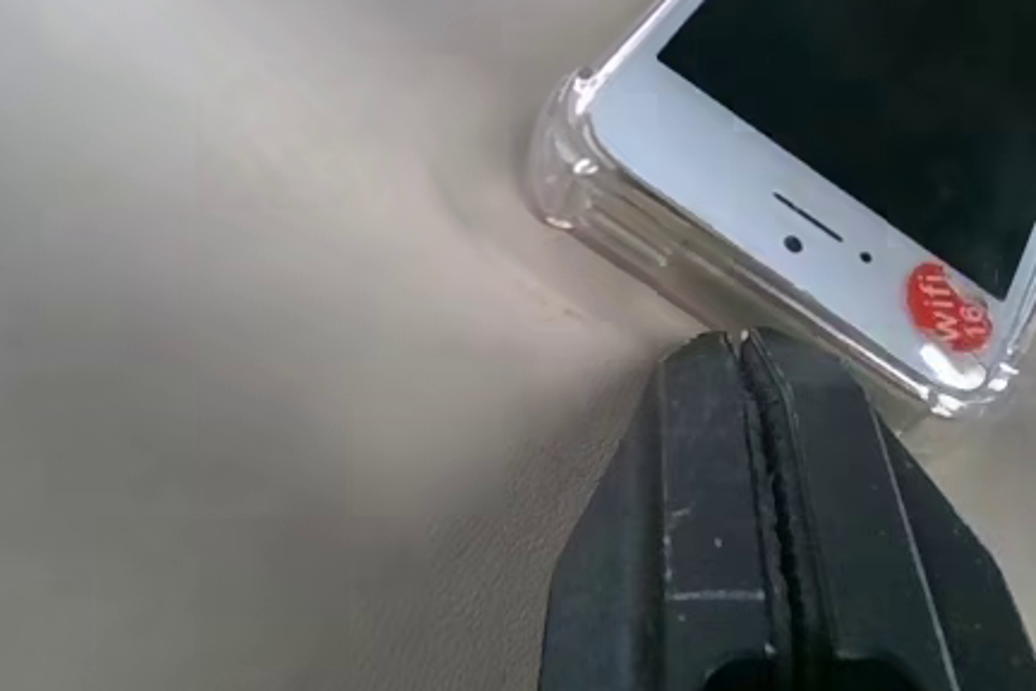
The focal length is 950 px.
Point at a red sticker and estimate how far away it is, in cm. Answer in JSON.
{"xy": [946, 308], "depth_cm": 10.7}
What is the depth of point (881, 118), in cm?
11.7
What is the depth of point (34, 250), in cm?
8.9
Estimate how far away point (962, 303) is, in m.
0.11
